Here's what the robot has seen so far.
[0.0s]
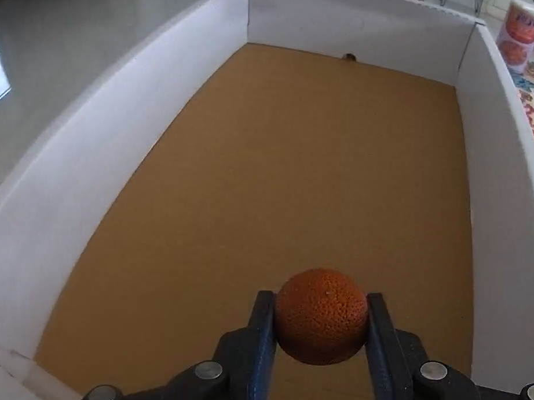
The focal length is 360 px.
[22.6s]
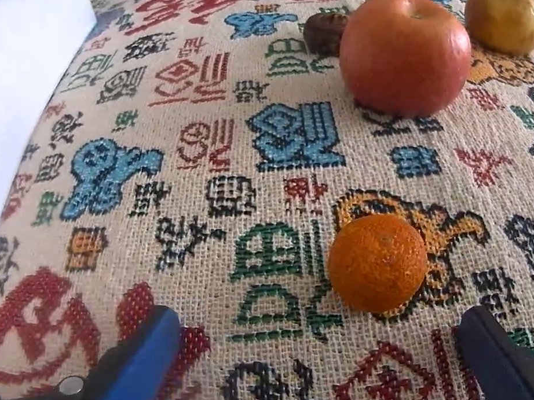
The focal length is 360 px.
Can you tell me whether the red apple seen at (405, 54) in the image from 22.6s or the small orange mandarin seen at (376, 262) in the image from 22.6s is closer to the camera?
The small orange mandarin.

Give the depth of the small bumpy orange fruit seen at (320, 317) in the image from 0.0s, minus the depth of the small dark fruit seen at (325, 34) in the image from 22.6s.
-0.110 m.

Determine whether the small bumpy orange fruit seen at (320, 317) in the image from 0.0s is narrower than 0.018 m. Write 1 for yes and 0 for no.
0

